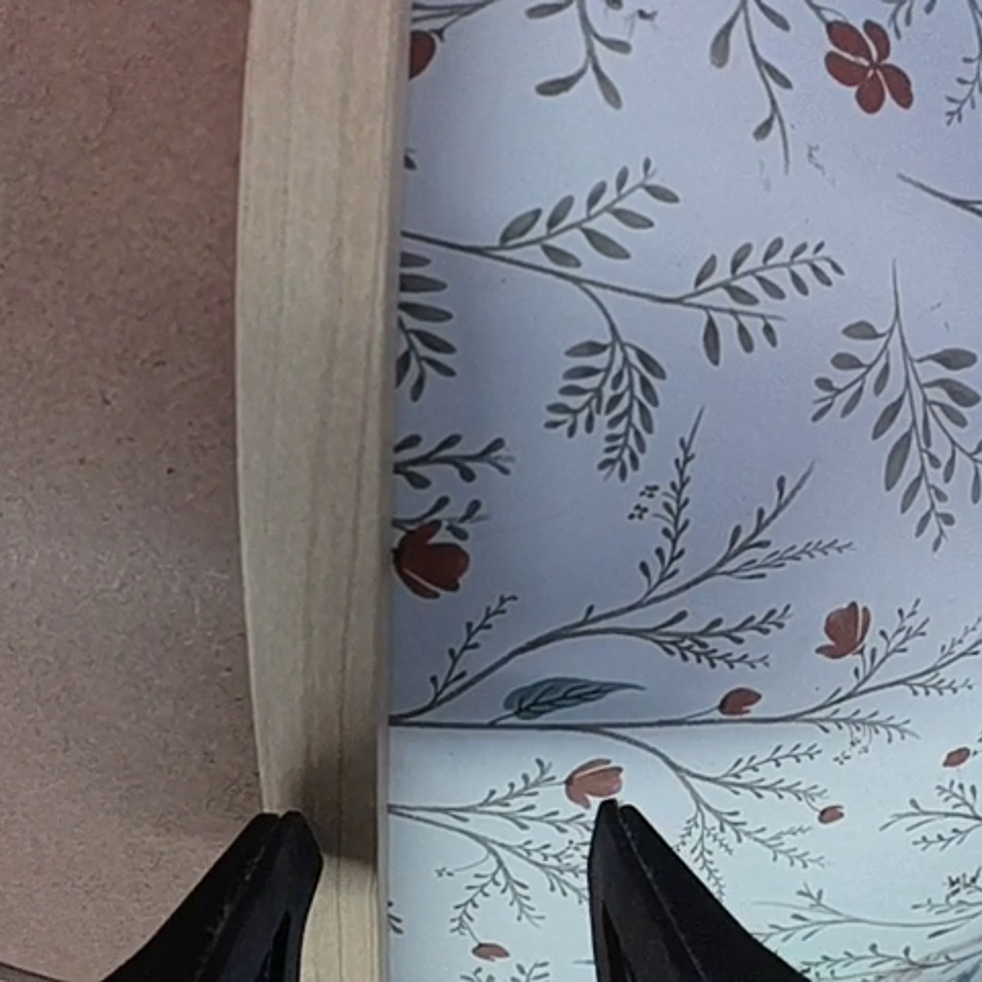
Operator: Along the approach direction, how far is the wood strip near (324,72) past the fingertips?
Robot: around 2.9 cm
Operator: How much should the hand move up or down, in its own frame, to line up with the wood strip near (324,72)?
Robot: up 10.2 cm
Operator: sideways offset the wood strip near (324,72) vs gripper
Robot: left 1.5 cm
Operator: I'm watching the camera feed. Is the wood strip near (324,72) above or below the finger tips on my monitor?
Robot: above
